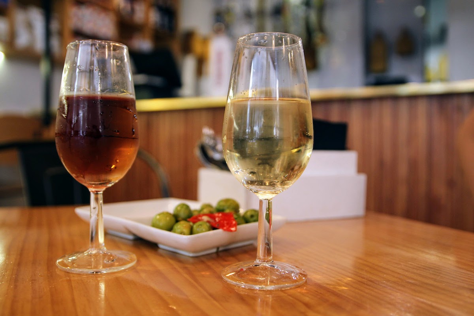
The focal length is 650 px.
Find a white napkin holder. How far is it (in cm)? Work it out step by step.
Pixel: (307, 191)
Edge pixels: (197, 191), (365, 187)
Apparent size = sqrt((365 - 197)**2 + (191 - 187)**2) = 168 px
Actual size ~ 16.1 cm
Depth = focal length * actual size / apparent size = 650 * 16.1 / 168 = 62.3 cm
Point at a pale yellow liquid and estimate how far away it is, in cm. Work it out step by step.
Pixel: (268, 142)
Edge pixels: (259, 197), (274, 99)
Apparent size = sqrt((274 - 259)**2 + (197 - 99)**2) = 99 px
Actual size ~ 5.9 cm
Depth = focal length * actual size / apparent size = 650 * 5.9 / 99 = 38.7 cm
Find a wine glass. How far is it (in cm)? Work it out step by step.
Pixel: (267, 140)
Edge pixels: (263, 288), (269, 32)
Apparent size = sqrt((269 - 263)**2 + (288 - 32)**2) = 256 px
Actual size ~ 15.4 cm
Depth = focal length * actual size / apparent size = 650 * 15.4 / 256 = 39.1 cm
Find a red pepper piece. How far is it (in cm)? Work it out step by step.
Pixel: (217, 221)
Edge pixels: (187, 218), (236, 223)
Apparent size = sqrt((236 - 187)**2 + (223 - 218)**2) = 49 px
Actual size ~ 3.4 cm
Depth = focal length * actual size / apparent size = 650 * 3.4 / 49 = 45.1 cm
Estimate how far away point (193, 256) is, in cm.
43.5
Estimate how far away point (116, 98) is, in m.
0.425
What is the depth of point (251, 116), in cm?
38.9
